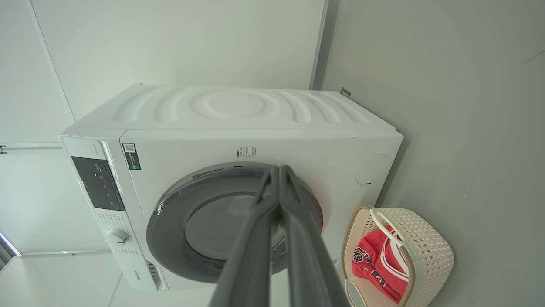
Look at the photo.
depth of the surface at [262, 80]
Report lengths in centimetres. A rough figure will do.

109

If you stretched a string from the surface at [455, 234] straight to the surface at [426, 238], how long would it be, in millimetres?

62

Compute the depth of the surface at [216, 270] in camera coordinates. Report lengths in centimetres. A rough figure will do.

68

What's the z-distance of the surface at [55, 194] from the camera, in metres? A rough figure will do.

1.21

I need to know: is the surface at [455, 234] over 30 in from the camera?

No.

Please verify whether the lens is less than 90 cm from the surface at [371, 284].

Yes.

